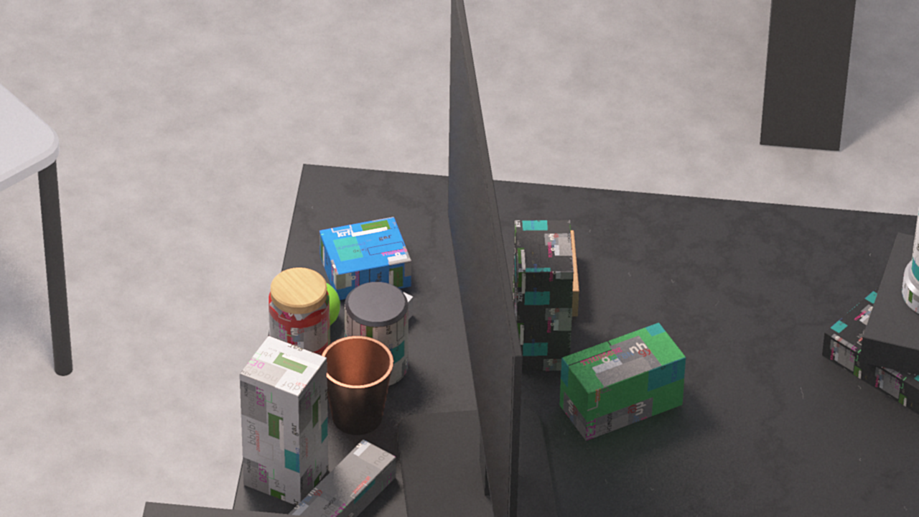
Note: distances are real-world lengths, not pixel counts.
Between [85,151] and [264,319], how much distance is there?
18.86 inches

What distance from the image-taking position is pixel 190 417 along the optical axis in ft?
18.91

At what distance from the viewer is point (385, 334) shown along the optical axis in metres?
4.51

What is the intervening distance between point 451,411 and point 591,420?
16.7 centimetres

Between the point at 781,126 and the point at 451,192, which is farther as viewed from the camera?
the point at 781,126

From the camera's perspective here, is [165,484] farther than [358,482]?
Yes

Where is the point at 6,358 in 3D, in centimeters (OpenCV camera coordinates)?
(-68.2, 15.1, 584.6)

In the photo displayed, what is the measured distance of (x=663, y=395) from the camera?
4537mm

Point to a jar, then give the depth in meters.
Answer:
(300, 309), 4.478 meters

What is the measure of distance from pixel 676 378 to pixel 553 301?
170 millimetres

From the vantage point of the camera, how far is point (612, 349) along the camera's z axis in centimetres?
451.8

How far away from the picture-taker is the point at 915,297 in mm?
4547

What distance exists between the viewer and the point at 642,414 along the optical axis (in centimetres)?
454.2

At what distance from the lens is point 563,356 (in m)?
4.59

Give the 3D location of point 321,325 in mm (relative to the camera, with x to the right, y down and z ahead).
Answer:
(-160, 78, 4508)

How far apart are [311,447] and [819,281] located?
2.318 feet

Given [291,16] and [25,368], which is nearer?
[25,368]

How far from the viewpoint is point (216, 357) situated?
5.85 m
